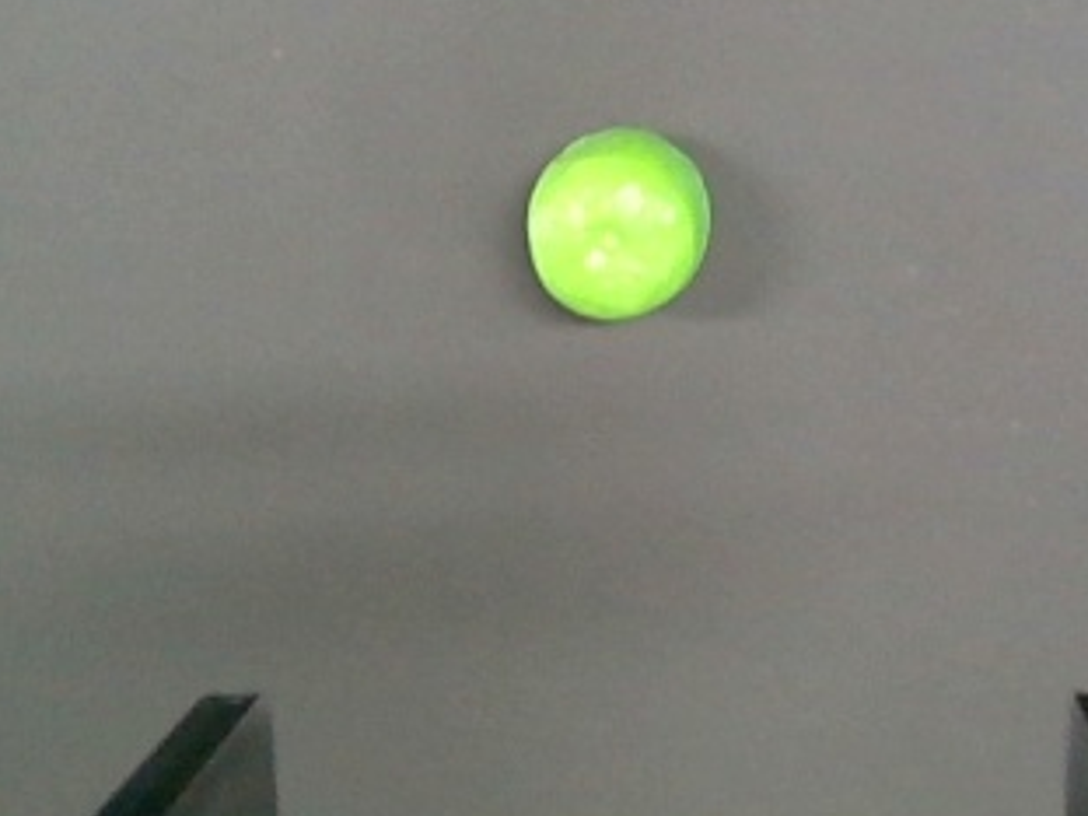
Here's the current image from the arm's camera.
To grasp the apple located at 624,225, what opening width is needed?
75 millimeters
The apple located at 624,225 is how far from the camera?
531 millimeters
